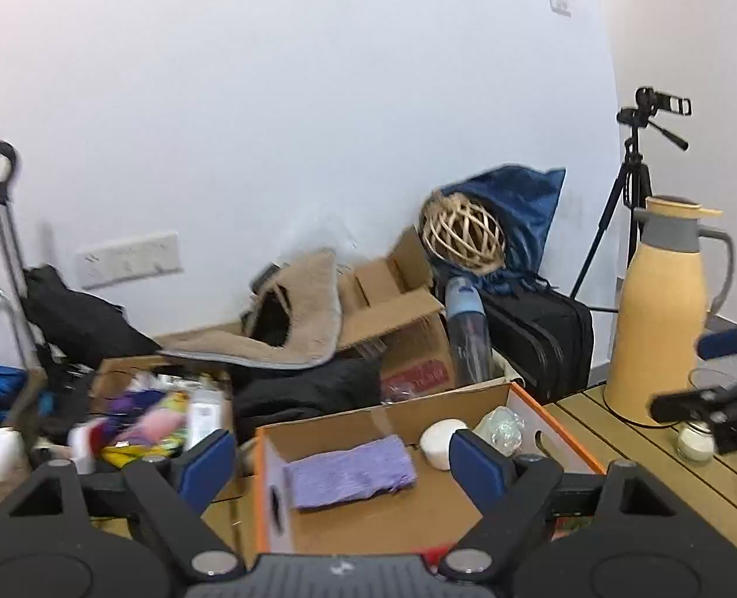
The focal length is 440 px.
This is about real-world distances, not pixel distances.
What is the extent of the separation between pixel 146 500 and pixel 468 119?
3.803 ft

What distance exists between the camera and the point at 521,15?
1.027 meters

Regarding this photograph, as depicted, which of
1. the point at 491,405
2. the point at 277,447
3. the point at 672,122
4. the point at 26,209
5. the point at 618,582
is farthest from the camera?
the point at 672,122

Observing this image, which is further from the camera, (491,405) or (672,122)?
(672,122)

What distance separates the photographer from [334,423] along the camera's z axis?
49.7cm

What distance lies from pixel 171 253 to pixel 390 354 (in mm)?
567

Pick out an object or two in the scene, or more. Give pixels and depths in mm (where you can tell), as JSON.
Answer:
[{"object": "white foam puck", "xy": [442, 442]}, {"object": "shiny crumpled ball", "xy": [503, 429], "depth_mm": 469}, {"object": "tripod", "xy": [631, 198], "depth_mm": 989}, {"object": "small glass jar", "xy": [695, 442]}, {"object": "purple cloth", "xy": [349, 472], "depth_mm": 446}, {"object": "tall yellow thermos", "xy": [660, 320], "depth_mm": 473}]

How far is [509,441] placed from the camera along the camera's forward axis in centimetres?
46.3

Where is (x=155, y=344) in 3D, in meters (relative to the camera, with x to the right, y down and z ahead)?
(-0.418, 0.085, 0.777)

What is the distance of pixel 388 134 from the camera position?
1.009 metres

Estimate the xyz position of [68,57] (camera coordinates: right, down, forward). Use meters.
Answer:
(-0.680, -0.584, 0.712)

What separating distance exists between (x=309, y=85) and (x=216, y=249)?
442 mm

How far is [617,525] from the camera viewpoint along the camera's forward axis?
61 millimetres

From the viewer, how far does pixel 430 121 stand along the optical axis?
1.032 meters

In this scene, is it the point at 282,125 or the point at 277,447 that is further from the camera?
the point at 282,125

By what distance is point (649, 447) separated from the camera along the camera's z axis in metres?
0.468

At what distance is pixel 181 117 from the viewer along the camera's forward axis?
85.1cm

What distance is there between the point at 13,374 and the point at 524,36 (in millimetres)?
1635
